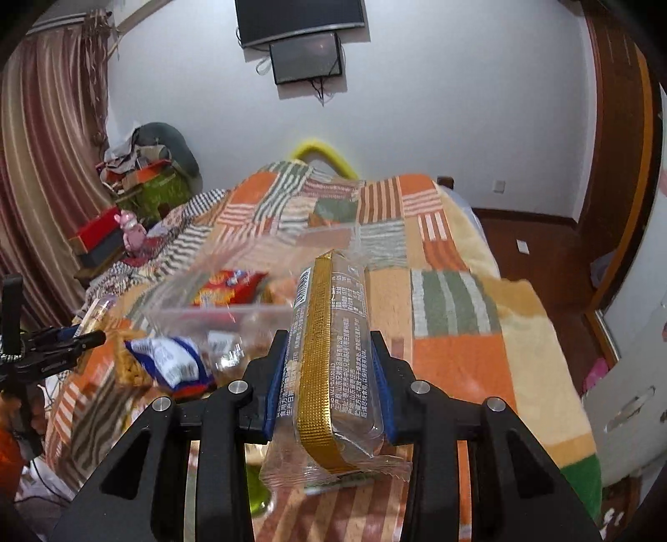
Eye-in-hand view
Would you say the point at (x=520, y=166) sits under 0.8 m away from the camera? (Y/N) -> N
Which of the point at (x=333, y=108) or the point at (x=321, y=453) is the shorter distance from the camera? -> The point at (x=321, y=453)
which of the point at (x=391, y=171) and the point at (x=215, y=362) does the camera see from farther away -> The point at (x=391, y=171)
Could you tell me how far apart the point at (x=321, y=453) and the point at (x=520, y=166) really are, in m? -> Around 1.963 m
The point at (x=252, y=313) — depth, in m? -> Around 0.223 m
